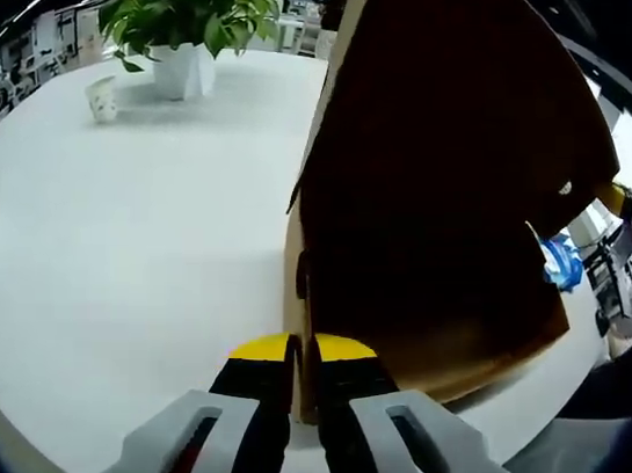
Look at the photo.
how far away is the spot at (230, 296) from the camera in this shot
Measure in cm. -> About 19.5cm.
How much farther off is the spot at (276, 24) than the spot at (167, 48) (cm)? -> About 9.6cm.
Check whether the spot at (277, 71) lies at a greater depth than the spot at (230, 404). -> Yes.
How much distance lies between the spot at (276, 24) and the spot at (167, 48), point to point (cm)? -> About 23.1cm.
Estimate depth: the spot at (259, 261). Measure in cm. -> About 22.1cm.
